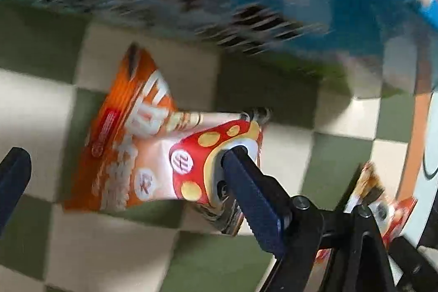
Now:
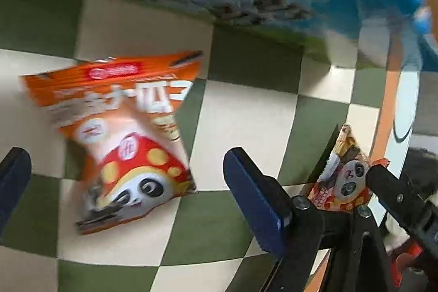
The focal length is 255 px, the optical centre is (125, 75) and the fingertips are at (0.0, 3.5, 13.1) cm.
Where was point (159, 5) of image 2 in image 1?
[161, 34]
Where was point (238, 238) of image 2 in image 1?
[243, 283]
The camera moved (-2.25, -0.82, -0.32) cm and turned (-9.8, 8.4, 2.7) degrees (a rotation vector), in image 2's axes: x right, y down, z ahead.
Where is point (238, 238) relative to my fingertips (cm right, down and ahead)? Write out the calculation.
Match in image 1: (243, 283)
Lens distortion: too large to triangulate
Depth ≈ 16.8 cm
Right of the camera ≈ 9.6 cm
Down from the camera ≈ 13.8 cm
Offset = (right, down, depth) − fingertips = (9.6, 13.8, 16.8) − (0.0, 3.5, 13.1) = (9.6, 10.3, 3.7) cm
Would closing now pinch that exact spot? no
